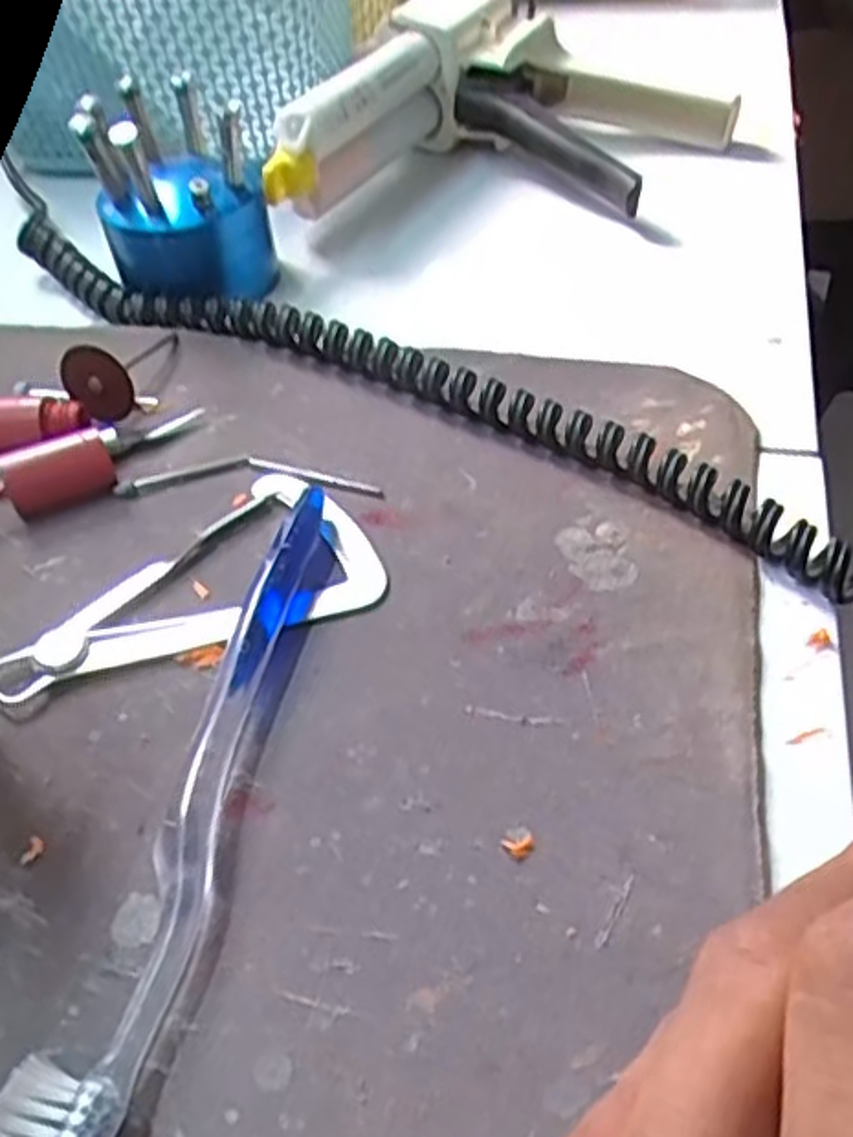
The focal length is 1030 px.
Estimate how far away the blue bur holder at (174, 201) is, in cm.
37.8
